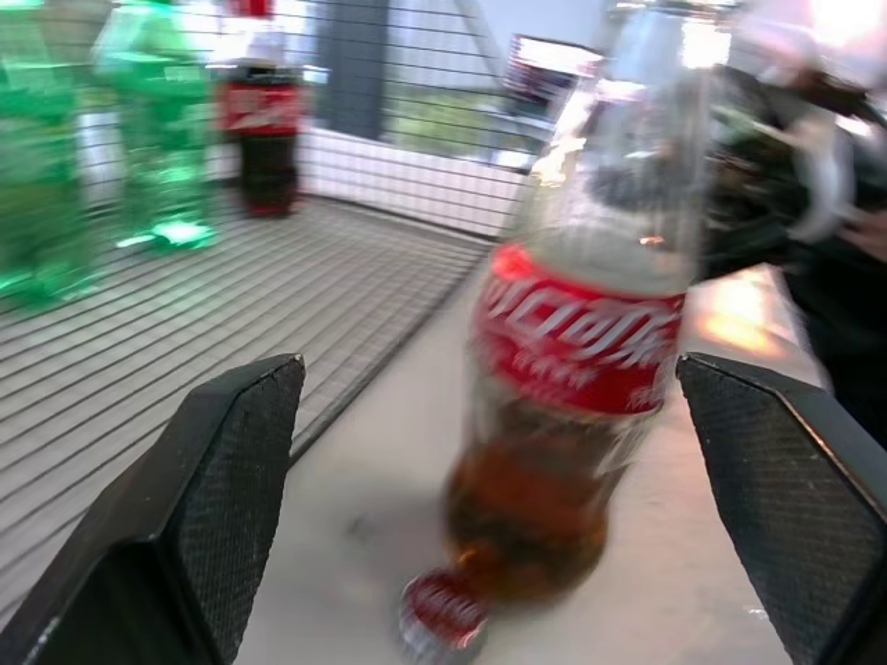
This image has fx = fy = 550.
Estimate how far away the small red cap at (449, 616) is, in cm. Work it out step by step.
True span ~ 2.6 cm
Endpoints: (399, 616), (487, 616)
Span in pixels = 487 - 399 = 88 px
Depth = focal length * true span / span in pixels = 550 * 2.6 / 88 = 16.2 cm
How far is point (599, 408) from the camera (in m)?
0.136
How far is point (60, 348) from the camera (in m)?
0.247
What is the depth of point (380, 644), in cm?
15.1
